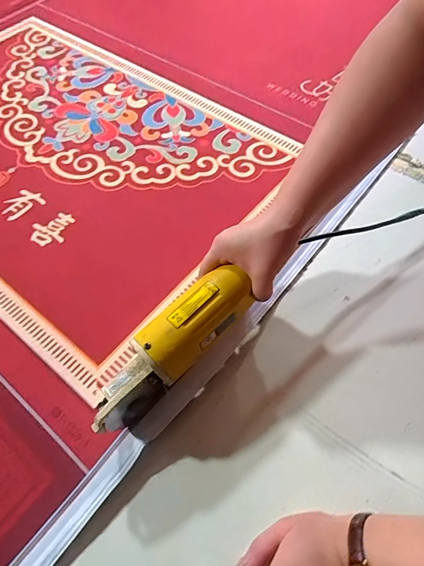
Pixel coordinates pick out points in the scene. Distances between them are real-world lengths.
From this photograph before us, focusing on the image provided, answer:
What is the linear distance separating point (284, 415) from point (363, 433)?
8.5 centimetres

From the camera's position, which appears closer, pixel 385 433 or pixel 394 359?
pixel 385 433

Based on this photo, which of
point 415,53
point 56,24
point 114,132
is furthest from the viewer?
point 56,24

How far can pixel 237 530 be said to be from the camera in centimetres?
30.4

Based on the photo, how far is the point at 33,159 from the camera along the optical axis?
589 millimetres

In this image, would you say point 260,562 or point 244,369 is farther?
point 244,369

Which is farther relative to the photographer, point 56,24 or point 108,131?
point 56,24

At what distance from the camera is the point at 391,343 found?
39.1cm

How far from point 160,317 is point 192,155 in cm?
34.1

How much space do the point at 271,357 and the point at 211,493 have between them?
0.16 m

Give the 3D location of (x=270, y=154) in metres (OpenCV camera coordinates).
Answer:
(0.099, -0.208, 0.570)

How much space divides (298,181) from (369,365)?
0.732 feet

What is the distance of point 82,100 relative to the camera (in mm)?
664

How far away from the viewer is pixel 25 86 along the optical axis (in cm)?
69.5

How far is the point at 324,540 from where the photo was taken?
26.5cm

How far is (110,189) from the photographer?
1.803 feet

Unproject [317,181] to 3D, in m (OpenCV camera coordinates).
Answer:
(0.102, -0.094, 0.326)

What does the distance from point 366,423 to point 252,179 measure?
1.266 feet

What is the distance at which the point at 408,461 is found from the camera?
0.33 m

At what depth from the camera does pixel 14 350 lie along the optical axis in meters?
0.41

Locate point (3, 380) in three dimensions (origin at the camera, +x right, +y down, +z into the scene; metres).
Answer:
(-0.238, 0.115, 0.392)

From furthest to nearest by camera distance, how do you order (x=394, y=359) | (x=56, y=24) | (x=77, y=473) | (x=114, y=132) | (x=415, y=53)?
1. (x=56, y=24)
2. (x=114, y=132)
3. (x=394, y=359)
4. (x=77, y=473)
5. (x=415, y=53)

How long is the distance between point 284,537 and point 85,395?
0.25m
